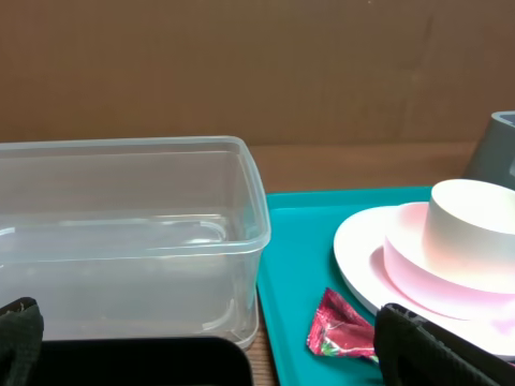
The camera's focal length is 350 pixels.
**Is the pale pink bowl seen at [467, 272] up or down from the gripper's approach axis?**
down

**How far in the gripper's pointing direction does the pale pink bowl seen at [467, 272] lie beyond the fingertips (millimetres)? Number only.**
140

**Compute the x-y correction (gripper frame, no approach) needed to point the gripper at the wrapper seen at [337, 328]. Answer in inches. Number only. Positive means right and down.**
[3.9, 5.5]

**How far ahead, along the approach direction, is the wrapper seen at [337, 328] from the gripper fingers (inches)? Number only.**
4.9

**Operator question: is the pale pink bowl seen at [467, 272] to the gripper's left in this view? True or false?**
false

